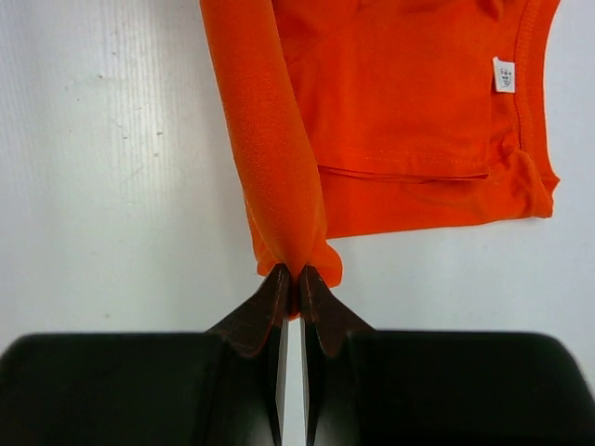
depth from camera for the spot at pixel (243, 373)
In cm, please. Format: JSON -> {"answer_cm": 5.1}
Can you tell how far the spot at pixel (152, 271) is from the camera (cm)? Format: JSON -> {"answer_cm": 30.3}
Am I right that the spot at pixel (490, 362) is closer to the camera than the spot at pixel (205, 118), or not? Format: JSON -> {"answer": true}
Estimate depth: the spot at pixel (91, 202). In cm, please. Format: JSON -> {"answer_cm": 29.1}
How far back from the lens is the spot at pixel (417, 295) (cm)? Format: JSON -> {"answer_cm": 33.2}
